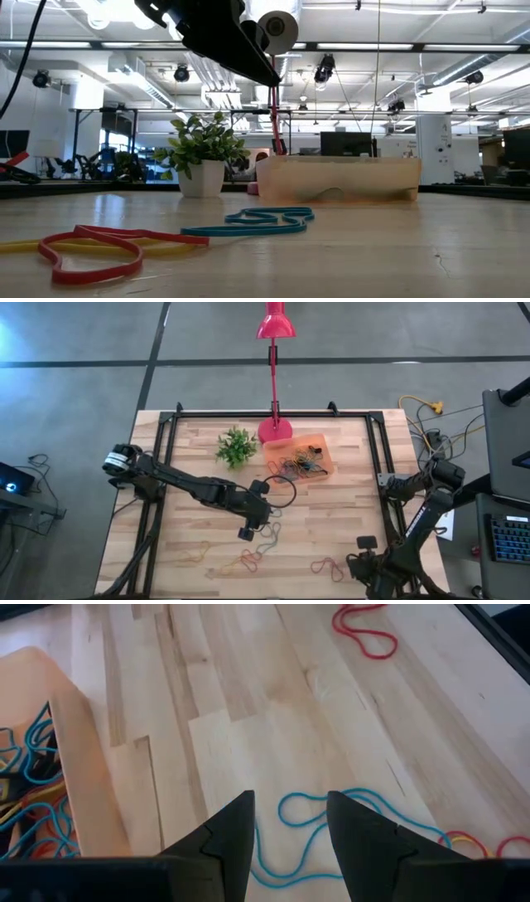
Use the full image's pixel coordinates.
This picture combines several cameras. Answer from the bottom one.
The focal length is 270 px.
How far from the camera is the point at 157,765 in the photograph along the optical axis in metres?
0.266

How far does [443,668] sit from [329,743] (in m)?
0.140

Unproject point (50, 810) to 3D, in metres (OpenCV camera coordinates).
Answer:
(-0.204, 0.052, 0.250)

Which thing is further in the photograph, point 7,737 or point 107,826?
point 7,737

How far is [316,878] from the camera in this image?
207mm

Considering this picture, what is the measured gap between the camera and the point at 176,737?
10.84 inches

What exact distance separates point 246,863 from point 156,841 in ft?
0.591

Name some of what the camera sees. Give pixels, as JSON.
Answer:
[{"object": "blue band", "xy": [311, 836]}]

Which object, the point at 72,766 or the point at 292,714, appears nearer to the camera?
the point at 72,766

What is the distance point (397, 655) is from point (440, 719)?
0.271ft

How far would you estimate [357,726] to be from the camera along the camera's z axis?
25.2 centimetres

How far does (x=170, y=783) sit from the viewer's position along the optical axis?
0.840ft

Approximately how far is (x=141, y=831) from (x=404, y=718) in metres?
0.263

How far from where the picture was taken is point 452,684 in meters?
0.256

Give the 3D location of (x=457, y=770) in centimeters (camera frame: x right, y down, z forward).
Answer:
(16.0, 1.2, 22.4)

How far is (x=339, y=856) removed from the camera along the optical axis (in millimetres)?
93

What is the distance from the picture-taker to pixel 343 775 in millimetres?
236

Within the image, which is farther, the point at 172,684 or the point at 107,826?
the point at 172,684
